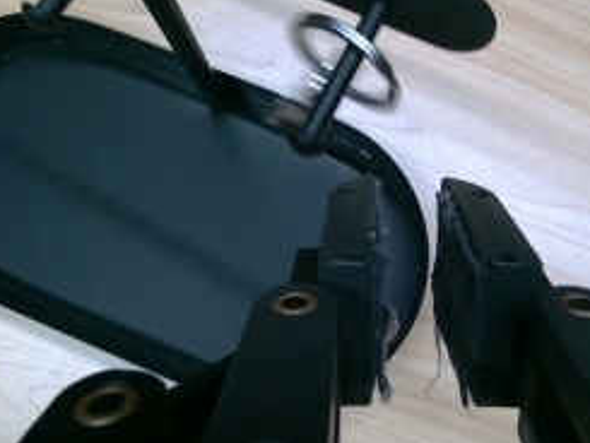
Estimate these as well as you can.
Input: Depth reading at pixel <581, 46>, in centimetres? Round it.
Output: 30
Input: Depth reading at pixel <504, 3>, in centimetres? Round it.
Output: 31
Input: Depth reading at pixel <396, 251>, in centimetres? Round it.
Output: 29
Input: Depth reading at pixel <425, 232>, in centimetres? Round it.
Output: 28
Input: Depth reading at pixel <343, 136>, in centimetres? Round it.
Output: 30
